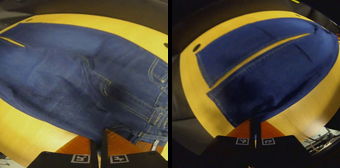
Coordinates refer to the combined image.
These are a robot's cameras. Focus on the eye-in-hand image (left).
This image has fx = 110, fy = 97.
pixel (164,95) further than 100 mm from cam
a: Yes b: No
a

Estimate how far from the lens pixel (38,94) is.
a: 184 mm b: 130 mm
a

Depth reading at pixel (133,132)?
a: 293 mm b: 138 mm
b

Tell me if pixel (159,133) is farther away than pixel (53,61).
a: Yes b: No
b

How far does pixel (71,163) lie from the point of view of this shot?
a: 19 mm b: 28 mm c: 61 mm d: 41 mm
c

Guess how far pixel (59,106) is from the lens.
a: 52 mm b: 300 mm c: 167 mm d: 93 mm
c

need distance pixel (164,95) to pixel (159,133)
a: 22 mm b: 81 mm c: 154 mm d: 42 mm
b

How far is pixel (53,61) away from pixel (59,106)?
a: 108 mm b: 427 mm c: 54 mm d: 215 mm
a

